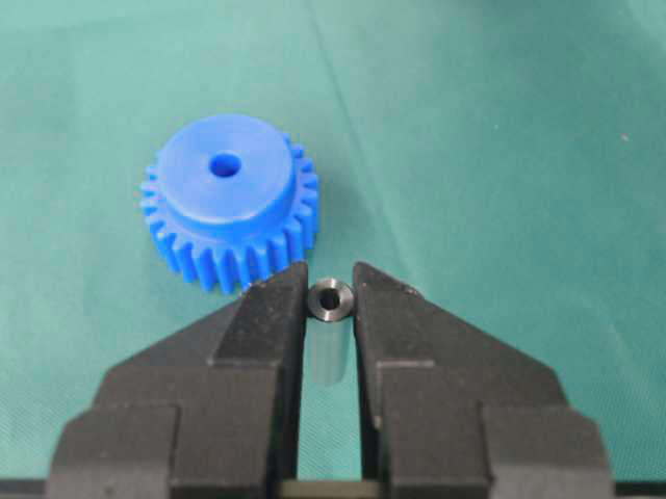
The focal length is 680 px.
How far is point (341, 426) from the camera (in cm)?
27.5
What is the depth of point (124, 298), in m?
0.304
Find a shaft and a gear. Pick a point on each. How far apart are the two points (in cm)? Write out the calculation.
Shaft: at (333, 299), depth: about 15.0 cm
Gear: at (229, 199), depth: about 27.9 cm
Offset in the image plane: about 5.4 cm
Depth offset = 27.9 - 15.0 = 12.9 cm
Total distance = sqrt(offset in the image plane^2 + depth offset^2) = sqrt(5.4^2 + 12.9^2) = 14.0 cm
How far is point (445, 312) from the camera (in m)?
0.118
